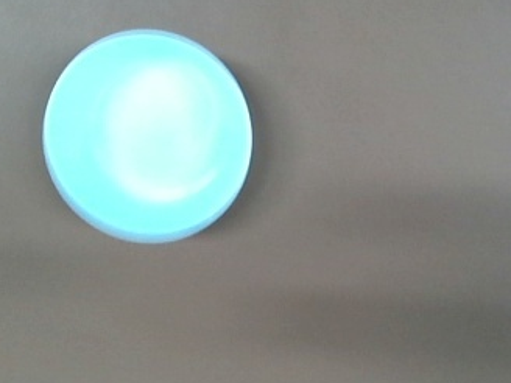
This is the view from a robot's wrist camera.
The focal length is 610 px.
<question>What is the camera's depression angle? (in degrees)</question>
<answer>80</answer>
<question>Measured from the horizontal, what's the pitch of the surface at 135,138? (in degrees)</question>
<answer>6</answer>
